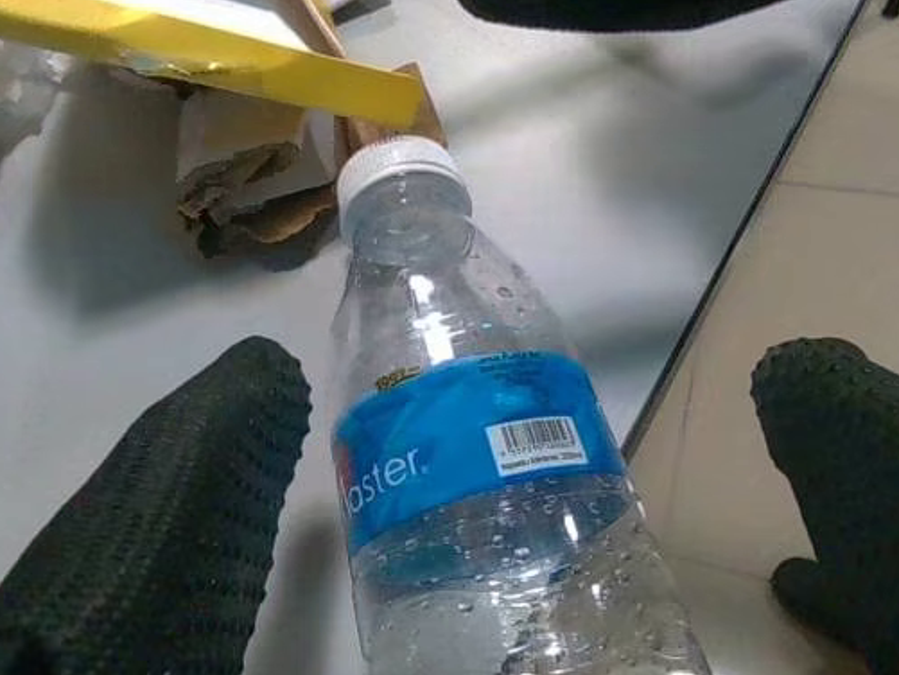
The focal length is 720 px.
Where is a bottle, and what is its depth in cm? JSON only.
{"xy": [481, 496], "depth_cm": 10.1}
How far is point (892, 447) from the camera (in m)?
0.073
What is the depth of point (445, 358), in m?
0.115
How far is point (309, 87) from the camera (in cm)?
13.7
